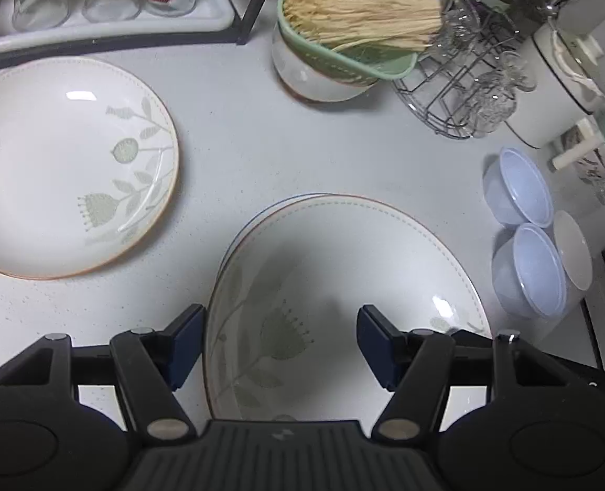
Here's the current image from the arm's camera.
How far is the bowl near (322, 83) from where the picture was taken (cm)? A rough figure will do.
32
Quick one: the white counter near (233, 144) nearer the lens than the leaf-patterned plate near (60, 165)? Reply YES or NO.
NO
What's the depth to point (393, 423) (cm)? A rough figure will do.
6
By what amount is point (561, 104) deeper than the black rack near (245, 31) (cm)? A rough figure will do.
13
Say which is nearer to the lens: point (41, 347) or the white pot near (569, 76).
point (41, 347)
